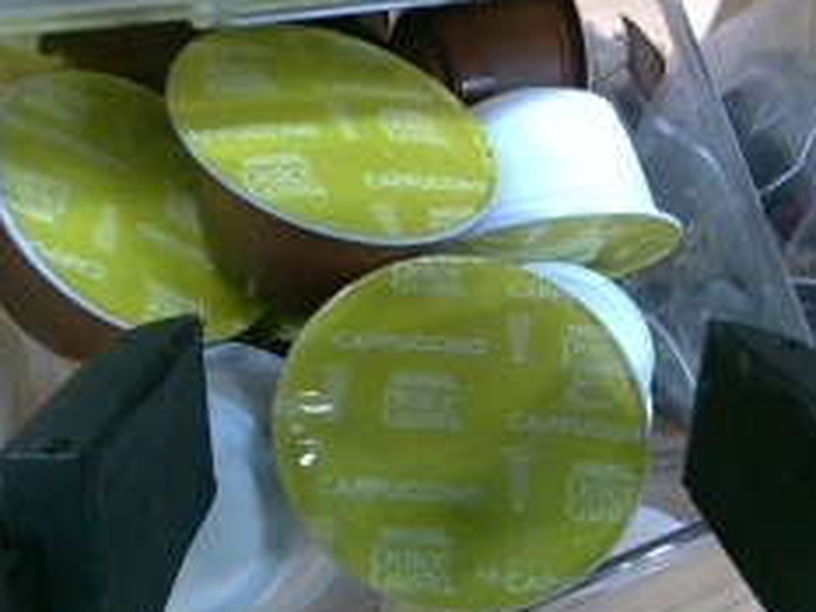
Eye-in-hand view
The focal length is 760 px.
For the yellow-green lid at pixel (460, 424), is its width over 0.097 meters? no
